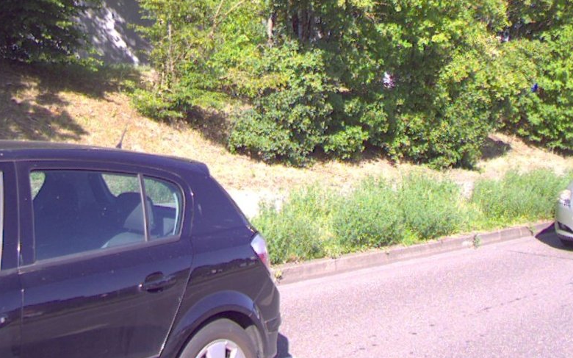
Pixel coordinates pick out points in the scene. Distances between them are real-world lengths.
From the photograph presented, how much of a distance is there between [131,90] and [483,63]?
906cm

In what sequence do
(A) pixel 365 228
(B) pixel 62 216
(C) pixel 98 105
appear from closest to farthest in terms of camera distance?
(B) pixel 62 216
(A) pixel 365 228
(C) pixel 98 105

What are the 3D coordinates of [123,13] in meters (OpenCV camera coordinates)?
(-9.54, -9.31, 41.29)

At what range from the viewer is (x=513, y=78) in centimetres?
2000

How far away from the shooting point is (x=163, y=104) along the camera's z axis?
15.3 m

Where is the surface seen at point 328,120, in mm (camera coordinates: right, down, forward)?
(871, -1243, 16290)

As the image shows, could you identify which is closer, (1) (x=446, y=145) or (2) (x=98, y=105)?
(2) (x=98, y=105)

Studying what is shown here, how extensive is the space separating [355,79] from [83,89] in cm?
614

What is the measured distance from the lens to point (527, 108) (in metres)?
27.0

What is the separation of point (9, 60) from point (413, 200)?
386 inches

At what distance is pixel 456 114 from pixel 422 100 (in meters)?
0.91

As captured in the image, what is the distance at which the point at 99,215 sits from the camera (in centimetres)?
399

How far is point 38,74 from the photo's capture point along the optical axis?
1502 cm

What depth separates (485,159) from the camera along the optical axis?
72.5ft

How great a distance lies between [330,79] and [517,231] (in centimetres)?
564

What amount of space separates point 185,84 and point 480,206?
6347 millimetres

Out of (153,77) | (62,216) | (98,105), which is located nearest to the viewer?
(62,216)

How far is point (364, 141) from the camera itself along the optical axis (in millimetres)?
19641

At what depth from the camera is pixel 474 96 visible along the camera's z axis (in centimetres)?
1978

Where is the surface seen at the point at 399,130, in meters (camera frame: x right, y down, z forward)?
(2.70, -1.18, 18.76)

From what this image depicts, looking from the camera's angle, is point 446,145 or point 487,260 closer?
point 487,260

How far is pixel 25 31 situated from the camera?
13389mm
